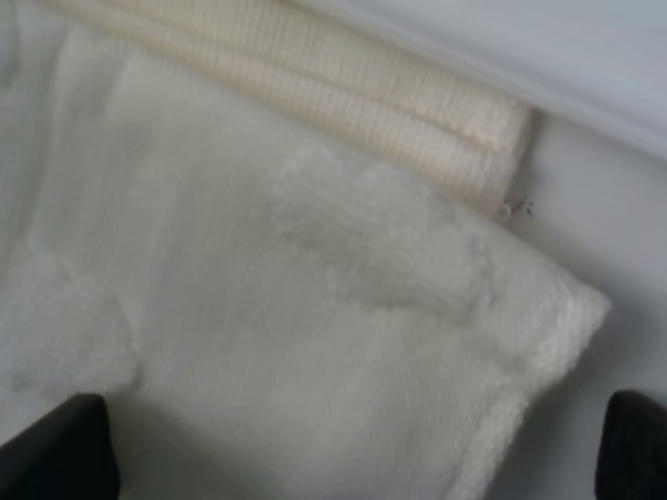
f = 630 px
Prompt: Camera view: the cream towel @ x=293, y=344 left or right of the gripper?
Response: left

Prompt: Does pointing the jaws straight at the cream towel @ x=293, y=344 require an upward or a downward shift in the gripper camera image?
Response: up

